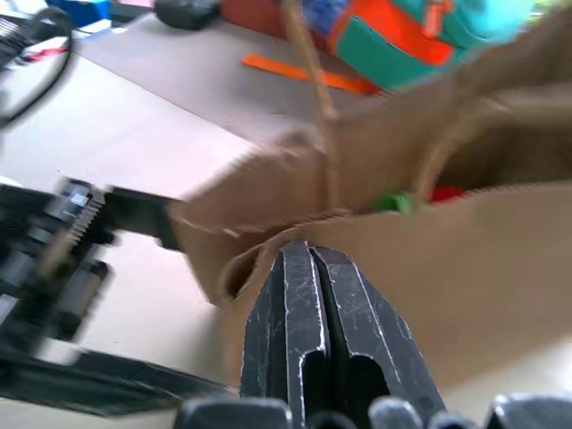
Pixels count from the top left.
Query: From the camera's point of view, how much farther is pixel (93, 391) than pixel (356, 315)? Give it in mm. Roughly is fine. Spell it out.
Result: Forty-three millimetres.
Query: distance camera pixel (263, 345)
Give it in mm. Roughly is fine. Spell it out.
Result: Sixty-one millimetres.
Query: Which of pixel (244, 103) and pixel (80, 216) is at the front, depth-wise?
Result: Pixel (80, 216).
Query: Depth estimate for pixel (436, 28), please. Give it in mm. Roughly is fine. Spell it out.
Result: Three hundred five millimetres.
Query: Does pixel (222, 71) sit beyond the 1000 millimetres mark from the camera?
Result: Nope.
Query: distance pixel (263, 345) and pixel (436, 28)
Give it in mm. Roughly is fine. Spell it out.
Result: Three hundred thirty-seven millimetres.
